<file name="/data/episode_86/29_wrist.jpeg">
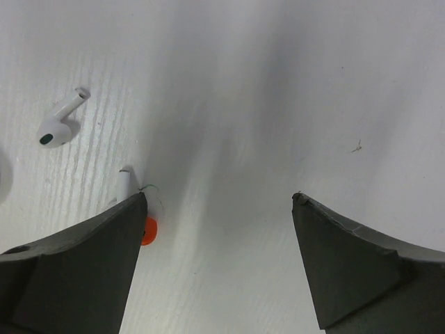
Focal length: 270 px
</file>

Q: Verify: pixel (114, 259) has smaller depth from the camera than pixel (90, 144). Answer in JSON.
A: {"estimate": true}
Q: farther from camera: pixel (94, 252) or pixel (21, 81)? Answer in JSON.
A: {"estimate": "pixel (21, 81)"}
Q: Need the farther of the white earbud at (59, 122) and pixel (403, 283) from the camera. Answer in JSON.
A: {"estimate": "white earbud at (59, 122)"}
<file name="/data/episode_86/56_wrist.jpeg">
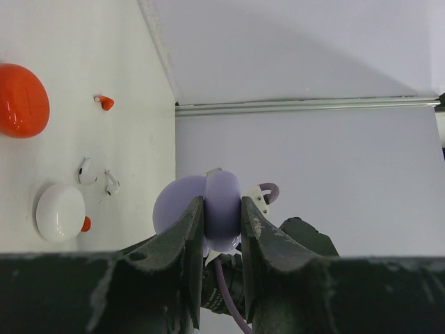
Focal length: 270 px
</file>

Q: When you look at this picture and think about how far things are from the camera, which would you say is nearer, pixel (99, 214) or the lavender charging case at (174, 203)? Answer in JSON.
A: {"estimate": "lavender charging case at (174, 203)"}
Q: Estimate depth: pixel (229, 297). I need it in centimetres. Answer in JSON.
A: {"estimate_cm": 25.7}
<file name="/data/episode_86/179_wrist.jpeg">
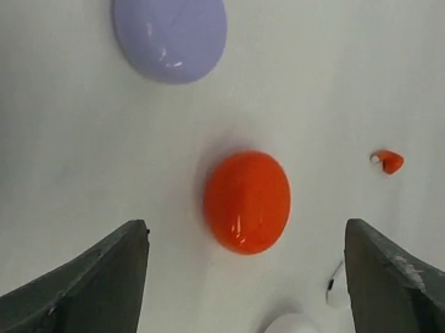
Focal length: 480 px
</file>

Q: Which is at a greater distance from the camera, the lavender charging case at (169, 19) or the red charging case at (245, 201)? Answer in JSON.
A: {"estimate": "red charging case"}
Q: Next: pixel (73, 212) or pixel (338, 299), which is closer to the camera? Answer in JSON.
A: {"estimate": "pixel (73, 212)"}
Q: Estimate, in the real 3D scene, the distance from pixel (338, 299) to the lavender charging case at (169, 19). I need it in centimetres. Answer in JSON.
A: {"estimate_cm": 20.4}
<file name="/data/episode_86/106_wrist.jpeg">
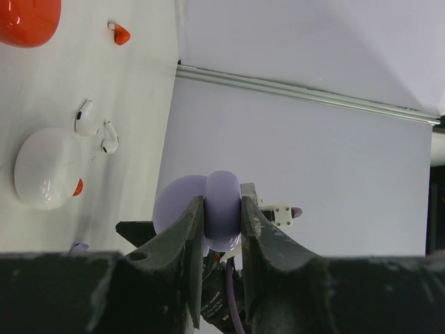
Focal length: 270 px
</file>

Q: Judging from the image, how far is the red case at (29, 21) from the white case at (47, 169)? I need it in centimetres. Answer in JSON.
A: {"estimate_cm": 7.1}
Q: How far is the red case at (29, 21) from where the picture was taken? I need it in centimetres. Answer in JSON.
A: {"estimate_cm": 11.3}
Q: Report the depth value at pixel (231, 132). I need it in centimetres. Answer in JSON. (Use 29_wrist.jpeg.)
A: {"estimate_cm": 14.9}
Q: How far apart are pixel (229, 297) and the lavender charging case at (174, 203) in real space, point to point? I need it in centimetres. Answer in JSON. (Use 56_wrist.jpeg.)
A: {"estimate_cm": 15.3}
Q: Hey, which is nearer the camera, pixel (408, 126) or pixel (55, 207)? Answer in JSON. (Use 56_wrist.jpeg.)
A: {"estimate": "pixel (55, 207)"}
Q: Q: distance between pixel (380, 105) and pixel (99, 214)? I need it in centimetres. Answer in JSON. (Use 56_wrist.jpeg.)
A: {"estimate_cm": 98.1}
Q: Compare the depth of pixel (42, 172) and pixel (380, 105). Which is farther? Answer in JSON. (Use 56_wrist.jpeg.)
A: {"estimate": "pixel (380, 105)"}
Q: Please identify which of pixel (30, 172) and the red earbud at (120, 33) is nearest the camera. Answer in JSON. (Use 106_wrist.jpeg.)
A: {"estimate": "pixel (30, 172)"}
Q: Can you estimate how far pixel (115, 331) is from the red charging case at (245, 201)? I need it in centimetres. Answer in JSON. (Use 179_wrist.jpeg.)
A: {"estimate_cm": 10.5}
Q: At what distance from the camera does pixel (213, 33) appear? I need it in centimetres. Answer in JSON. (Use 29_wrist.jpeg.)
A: {"estimate_cm": 13.5}
